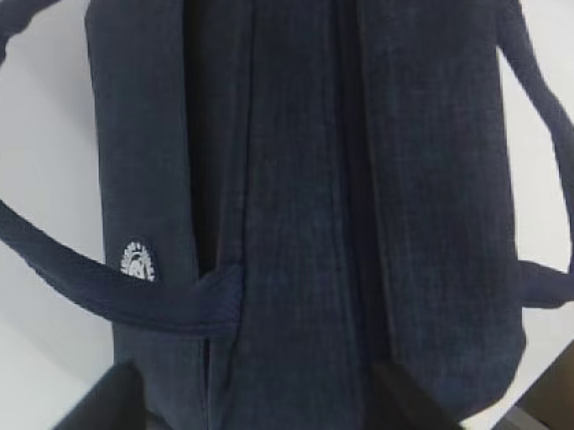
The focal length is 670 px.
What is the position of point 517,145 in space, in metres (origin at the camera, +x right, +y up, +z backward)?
(0.146, 0.044, -0.442)

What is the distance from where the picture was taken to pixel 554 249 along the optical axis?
0.445m

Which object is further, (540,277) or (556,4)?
(556,4)

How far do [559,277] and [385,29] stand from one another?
0.120m

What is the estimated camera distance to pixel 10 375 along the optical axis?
34.5cm

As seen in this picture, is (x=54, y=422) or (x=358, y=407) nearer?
(x=358, y=407)

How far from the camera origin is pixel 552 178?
0.449 meters

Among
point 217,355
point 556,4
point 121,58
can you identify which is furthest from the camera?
point 556,4

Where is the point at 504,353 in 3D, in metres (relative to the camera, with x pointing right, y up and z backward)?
(0.069, -0.044, -0.220)

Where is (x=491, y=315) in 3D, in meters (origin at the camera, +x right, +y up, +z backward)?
(0.064, -0.032, -0.216)

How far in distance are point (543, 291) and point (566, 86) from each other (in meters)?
0.247

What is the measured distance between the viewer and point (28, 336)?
0.349m

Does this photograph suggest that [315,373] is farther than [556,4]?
No

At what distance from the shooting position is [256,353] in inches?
7.57

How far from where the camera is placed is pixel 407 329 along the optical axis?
0.205m

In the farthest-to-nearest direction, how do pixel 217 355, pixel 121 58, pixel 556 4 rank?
pixel 556 4
pixel 121 58
pixel 217 355

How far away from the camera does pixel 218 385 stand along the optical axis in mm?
193

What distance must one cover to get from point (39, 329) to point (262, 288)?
20.5 centimetres

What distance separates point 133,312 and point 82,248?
0.172 m

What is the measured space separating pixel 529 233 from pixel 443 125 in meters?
0.248

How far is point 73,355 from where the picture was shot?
35.5 centimetres

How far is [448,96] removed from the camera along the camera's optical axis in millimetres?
220
